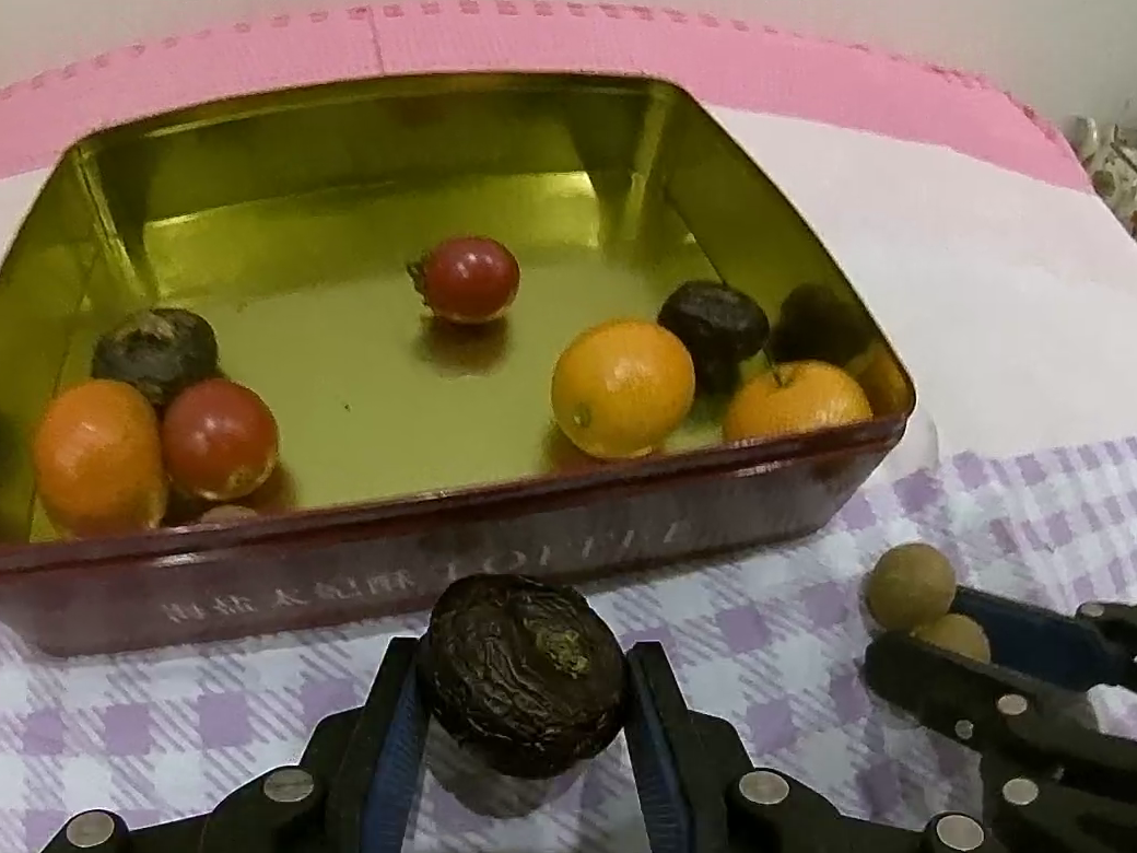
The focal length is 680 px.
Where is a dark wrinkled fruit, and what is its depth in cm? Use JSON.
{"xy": [522, 668], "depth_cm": 10.2}
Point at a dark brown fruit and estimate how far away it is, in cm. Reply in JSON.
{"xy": [723, 327], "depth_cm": 18.7}
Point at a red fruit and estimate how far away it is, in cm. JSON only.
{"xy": [219, 431], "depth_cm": 14.9}
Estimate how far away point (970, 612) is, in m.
0.154
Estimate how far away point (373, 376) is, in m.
0.195
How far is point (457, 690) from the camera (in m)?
0.102
